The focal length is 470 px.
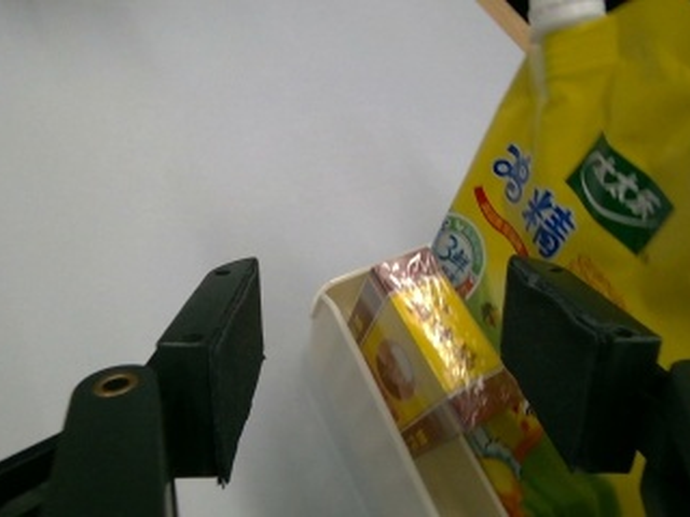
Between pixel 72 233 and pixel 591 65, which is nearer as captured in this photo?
pixel 591 65

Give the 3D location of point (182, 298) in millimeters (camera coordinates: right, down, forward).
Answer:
(-94, 23, 270)

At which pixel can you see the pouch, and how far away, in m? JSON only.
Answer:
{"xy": [665, 194], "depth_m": 0.120}

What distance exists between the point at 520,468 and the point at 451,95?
338 millimetres

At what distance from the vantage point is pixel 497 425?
0.591ft

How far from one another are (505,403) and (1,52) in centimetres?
40.5

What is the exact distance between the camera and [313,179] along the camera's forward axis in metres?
0.34

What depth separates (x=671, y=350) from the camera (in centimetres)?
12.4

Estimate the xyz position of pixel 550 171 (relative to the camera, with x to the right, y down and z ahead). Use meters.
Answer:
(0.067, -0.028, 0.153)

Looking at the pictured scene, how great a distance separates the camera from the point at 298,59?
0.40 m

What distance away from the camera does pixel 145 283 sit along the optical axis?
0.27 meters

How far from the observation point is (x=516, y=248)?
181mm

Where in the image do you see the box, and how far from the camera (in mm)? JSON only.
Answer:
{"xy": [425, 347], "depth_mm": 165}

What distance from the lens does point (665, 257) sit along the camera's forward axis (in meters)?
0.12

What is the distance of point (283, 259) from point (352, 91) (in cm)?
18.0

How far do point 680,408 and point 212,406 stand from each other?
64 mm

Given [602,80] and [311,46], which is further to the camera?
[311,46]

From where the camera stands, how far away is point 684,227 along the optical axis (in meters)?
0.12

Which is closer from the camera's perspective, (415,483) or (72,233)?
(415,483)
